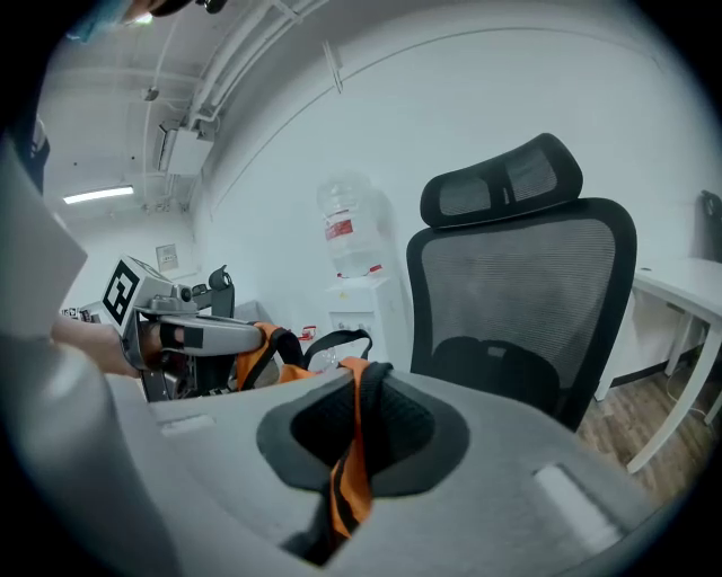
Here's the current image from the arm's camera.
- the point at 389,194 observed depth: 32.1in
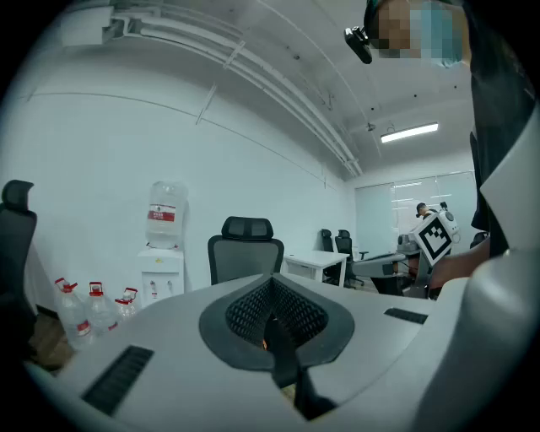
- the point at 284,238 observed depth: 69.0in
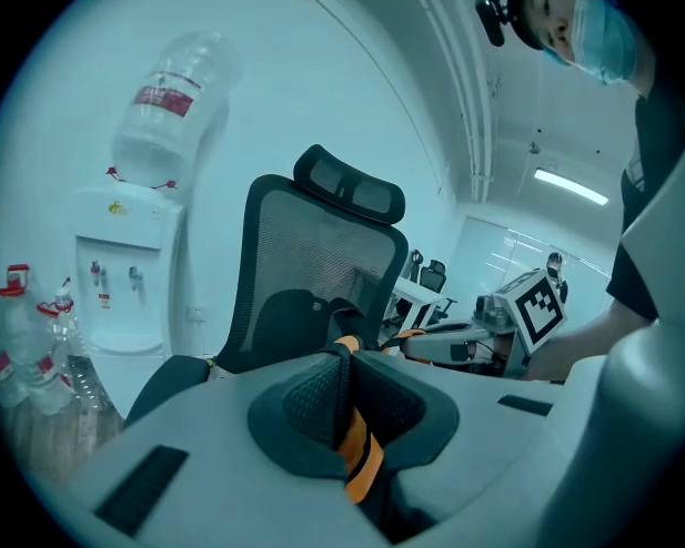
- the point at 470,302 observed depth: 110.2in
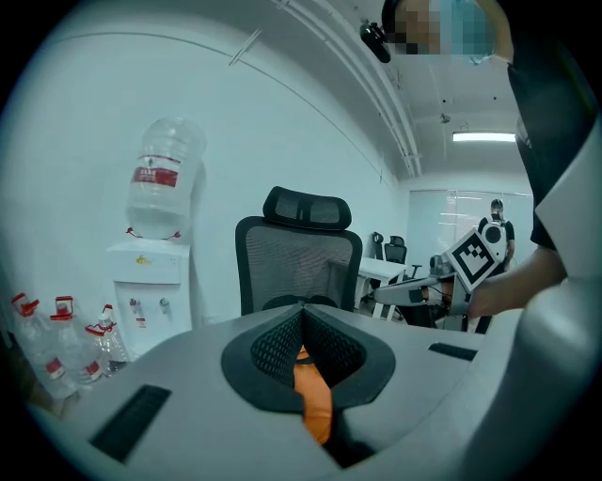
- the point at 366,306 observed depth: 79.3in
